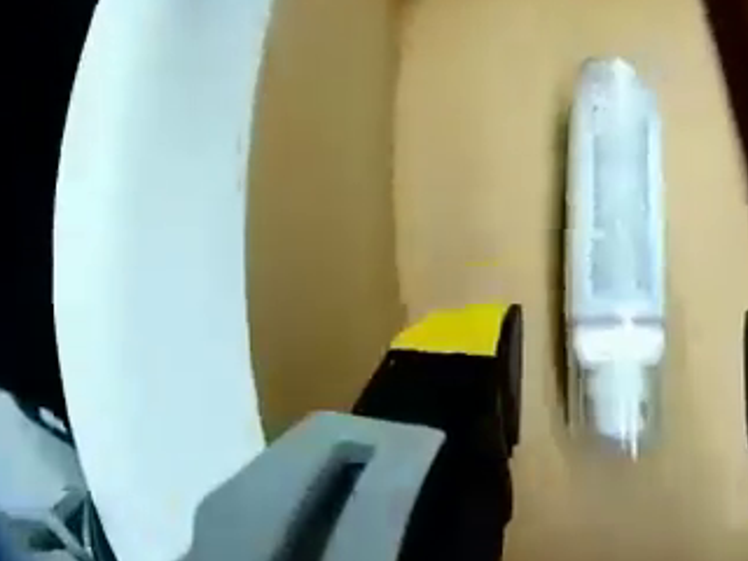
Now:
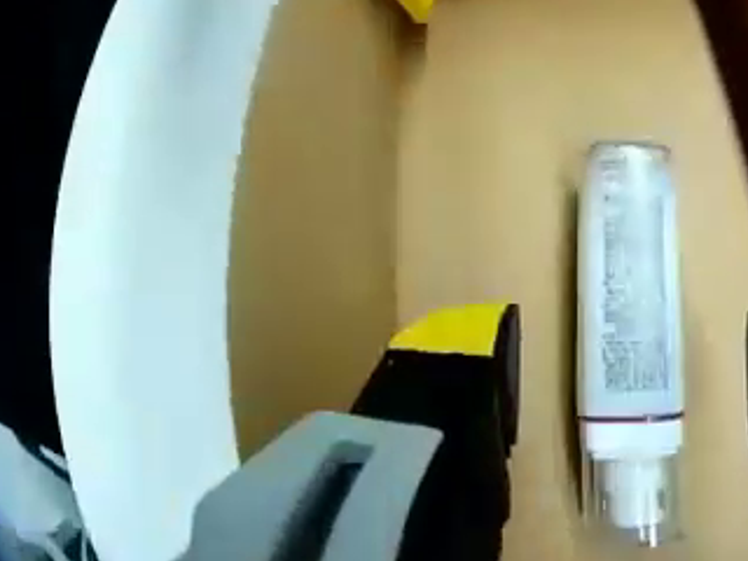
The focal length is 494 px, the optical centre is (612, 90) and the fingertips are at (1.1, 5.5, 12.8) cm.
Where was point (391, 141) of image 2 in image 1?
[394, 61]
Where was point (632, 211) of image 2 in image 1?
[618, 125]
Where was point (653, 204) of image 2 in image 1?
[639, 123]
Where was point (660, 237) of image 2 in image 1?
[645, 153]
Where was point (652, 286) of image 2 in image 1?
[637, 197]
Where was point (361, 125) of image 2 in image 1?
[367, 46]
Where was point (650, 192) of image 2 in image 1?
[636, 111]
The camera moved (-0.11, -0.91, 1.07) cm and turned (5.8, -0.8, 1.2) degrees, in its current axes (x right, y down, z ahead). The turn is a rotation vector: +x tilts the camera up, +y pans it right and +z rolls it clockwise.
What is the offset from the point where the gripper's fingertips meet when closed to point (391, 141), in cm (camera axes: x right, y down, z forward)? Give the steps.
Match in image 1: (394, 61)
Lens distortion: too large to triangulate
Depth by eye ≈ 16.3 cm
Right of the camera ≈ -7.9 cm
Down from the camera ≈ 1.8 cm
Offset = (right, down, depth) - fingertips = (-7.9, 1.8, 16.3) - (1.1, 5.5, 12.8) = (-9.0, -3.7, 3.5) cm
Between the fingers? no
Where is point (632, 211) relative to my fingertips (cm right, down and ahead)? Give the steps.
Match in image 1: (618, 125)
Lens distortion: too large to triangulate
Depth by eye ≈ 13.6 cm
Right of the camera = (x - centre x) * depth / focal length = (632 - 612) * 13.6 / 494 = 0.6 cm
Down from the camera = (y - centre y) * depth / focal length = (211 - 90) * 13.6 / 494 = 3.3 cm
Offset = (right, down, depth) - fingertips = (0.6, 3.3, 13.6) - (1.1, 5.5, 12.8) = (-0.5, -2.2, 0.8) cm
Between the fingers? no
